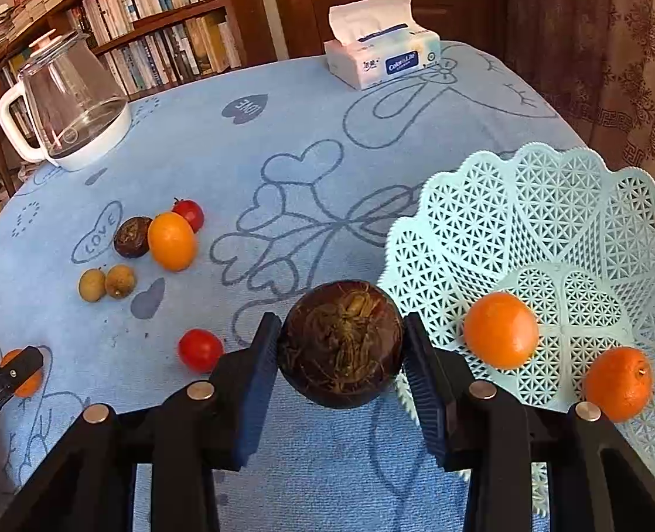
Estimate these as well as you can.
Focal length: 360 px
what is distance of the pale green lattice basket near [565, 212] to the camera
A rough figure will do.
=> Approximately 203 millimeters.
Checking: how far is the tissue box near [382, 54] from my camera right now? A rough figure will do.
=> Close to 366 millimeters.
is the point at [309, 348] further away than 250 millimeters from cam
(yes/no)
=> no
